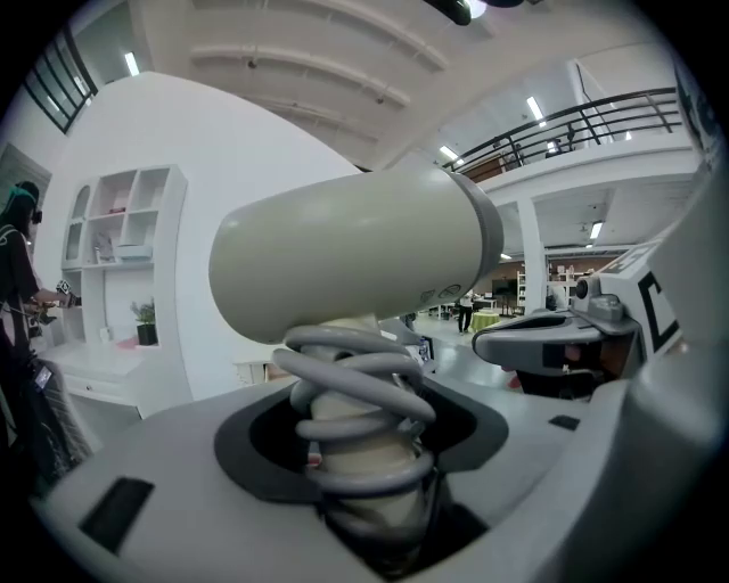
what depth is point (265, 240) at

It's roughly 2.8 inches from the lens.

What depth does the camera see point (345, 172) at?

It's 55.7 inches away.

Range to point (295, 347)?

It's roughly 3.1 inches from the lens.

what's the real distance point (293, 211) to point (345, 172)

Around 67.7 inches, point to point.

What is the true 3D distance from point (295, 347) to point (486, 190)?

approx 149.3 inches

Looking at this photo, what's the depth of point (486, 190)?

About 97.9 inches.

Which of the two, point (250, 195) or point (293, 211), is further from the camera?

Point (250, 195) sits farther back.

